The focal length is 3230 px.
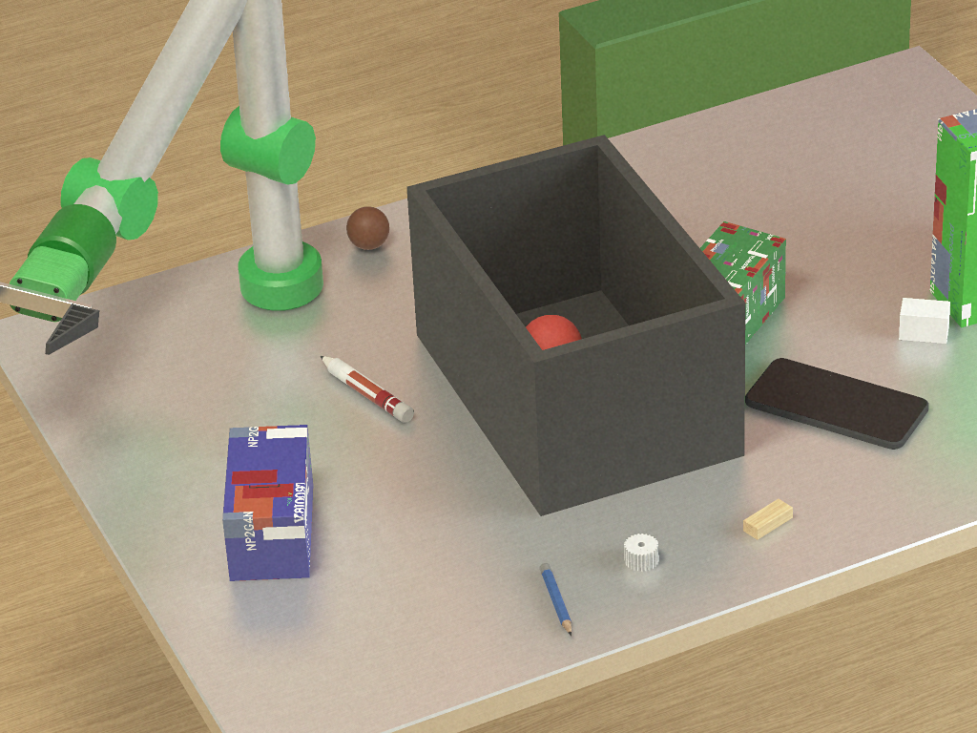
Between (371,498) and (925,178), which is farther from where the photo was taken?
(925,178)

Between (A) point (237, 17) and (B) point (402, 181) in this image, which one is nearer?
(A) point (237, 17)

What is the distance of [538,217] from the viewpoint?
3043mm

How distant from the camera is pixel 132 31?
4.923 meters

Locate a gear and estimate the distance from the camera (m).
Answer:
(641, 552), 2.784 m

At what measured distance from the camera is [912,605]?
3.794 m

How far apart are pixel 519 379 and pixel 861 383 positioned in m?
0.360

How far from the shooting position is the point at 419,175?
4572 mm

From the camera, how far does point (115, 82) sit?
4.805 meters

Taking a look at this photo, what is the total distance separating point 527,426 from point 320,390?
10.79 inches

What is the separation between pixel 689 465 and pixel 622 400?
0.114 m

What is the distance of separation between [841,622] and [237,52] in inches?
46.51

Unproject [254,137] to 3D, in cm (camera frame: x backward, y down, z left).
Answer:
(-302.3, -21.4, 21.9)

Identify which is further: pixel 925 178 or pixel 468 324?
pixel 925 178

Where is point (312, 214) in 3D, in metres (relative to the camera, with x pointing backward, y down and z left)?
(-4.504, -0.212, 0.245)

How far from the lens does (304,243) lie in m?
3.151

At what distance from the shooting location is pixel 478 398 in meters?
2.943

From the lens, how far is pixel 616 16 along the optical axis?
4.357m

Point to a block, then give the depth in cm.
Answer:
(767, 518), 282.2 cm
